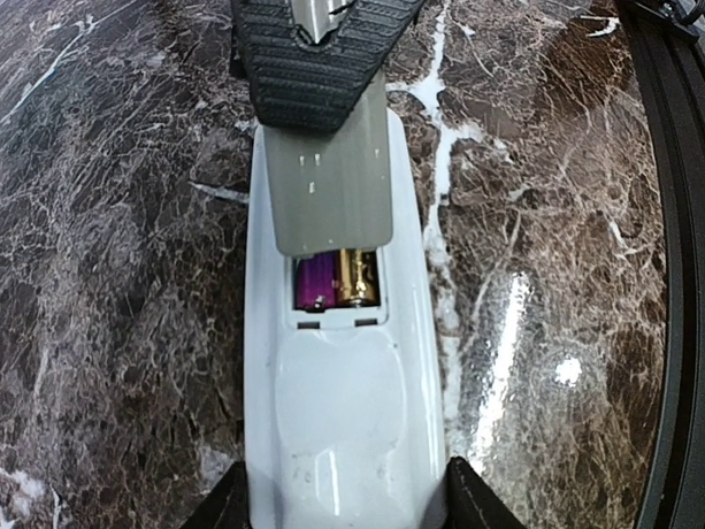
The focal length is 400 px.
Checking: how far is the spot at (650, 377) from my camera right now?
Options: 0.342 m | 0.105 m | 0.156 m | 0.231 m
0.105 m
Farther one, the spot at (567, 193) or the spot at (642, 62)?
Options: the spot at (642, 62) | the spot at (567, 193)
the spot at (642, 62)
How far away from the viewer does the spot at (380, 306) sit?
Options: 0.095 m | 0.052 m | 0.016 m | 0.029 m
0.095 m
